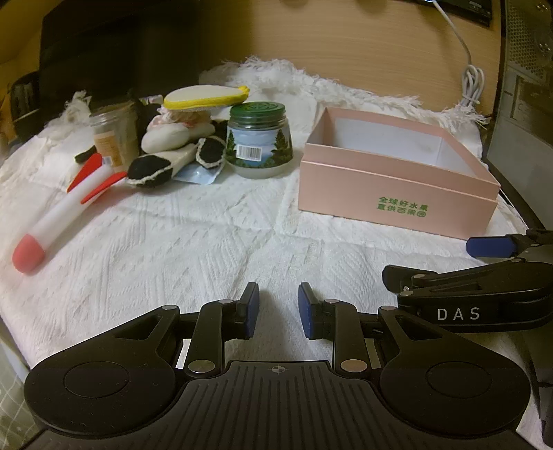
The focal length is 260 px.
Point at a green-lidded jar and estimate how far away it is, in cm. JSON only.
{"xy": [259, 142], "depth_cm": 26.6}
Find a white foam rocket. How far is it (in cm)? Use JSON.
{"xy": [66, 211], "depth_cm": 19.0}
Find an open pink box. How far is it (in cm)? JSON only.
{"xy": [391, 194], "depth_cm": 20.4}
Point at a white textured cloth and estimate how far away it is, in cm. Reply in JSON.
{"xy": [194, 249], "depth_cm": 19.2}
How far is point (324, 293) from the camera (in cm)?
15.8
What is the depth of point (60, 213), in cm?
18.3
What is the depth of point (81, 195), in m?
0.208
